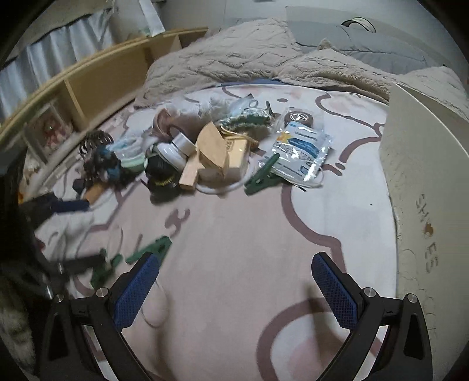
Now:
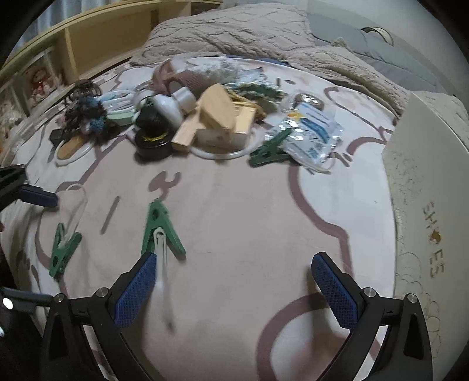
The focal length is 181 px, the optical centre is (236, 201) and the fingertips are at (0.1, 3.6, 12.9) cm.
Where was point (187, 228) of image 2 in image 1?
[194, 253]
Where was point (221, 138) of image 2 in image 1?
[219, 174]
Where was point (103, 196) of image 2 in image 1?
[128, 235]
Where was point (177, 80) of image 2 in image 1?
[175, 126]
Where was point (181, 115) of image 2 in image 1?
[183, 159]
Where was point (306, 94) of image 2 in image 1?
[294, 112]
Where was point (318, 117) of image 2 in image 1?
[306, 133]
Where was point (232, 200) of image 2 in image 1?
[232, 228]
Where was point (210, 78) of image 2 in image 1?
[203, 119]
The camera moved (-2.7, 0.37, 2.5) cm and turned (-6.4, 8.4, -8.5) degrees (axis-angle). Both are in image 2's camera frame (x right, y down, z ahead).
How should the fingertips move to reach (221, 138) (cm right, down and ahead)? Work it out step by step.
In image 1: (219, 174)
Lens distortion: small
With the camera's turn undone = (219, 174) rotated by (6.4, -8.4, 8.5) degrees = (197, 148)
Disparity in x = 197 - 221 = -24 px
Pixels from centre = 197 - 236 = -39 px
Depth = (focal length * move right - pixels from centre * move ahead) / disparity = (181 * (-2.7) - (-39) * 2.5) / (-24) = (-488.7 - (-97.5)) / (-24) = -391.2 / (-24) = 16.3 cm
Right of the camera ~ -1.4 cm
Down from the camera ~ -6.0 cm
Offset = (right, down, depth) - fingertips = (-1.4, -6.0, 16.3) - (0.1, 3.6, 12.9) = (-1.5, -9.6, 3.4) cm
Between the fingers? no
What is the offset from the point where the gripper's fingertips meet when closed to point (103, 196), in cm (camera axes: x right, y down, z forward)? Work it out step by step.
In image 1: (128, 235)
Lens distortion: too large to triangulate
Depth ~ 14.0 cm
Right of the camera ~ -12.7 cm
Down from the camera ~ -0.5 cm
Offset = (right, down, depth) - fingertips = (-12.7, -0.5, 14.0) - (0.1, 3.6, 12.9) = (-12.8, -4.1, 1.1) cm
Between the fingers? no
